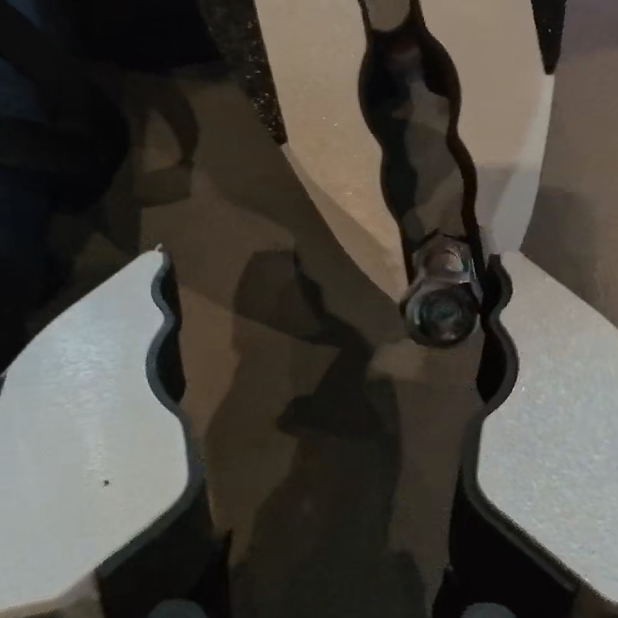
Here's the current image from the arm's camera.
Looking through the camera, the spot at (601,411) is about 8 centimeters away.
The spot at (231,500) and the spot at (366,381) sit about 5 centimeters from each other.
From the lens, the spot at (140,599) is about 7 centimeters away.
From where the picture was taken, the spot at (366,381) is about 17 centimeters away.
In this photo, of the spot at (300,359) and the spot at (372,226), the more distant one is the spot at (300,359).
From the lens, the spot at (231,500) is about 16 centimeters away.
